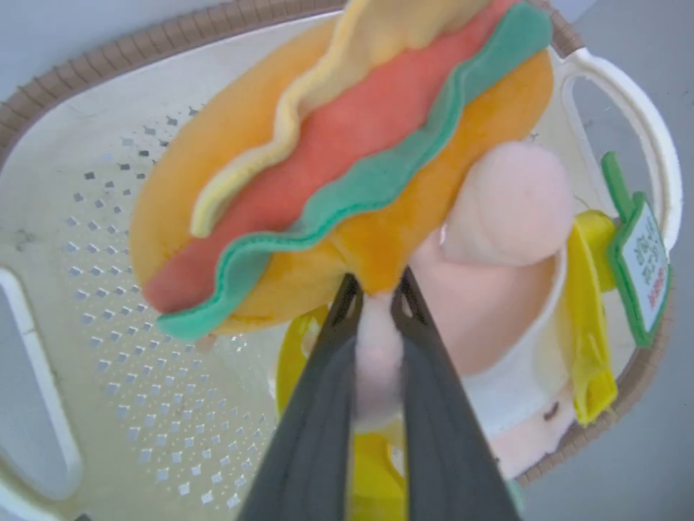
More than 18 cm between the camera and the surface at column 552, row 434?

No.

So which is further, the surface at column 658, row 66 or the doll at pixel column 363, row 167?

surface at column 658, row 66

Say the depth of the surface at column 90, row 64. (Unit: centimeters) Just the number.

16.0

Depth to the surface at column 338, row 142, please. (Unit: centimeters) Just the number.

7.6

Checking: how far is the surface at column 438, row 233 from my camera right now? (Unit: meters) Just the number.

0.095

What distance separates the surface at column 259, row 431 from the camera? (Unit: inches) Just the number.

9.9

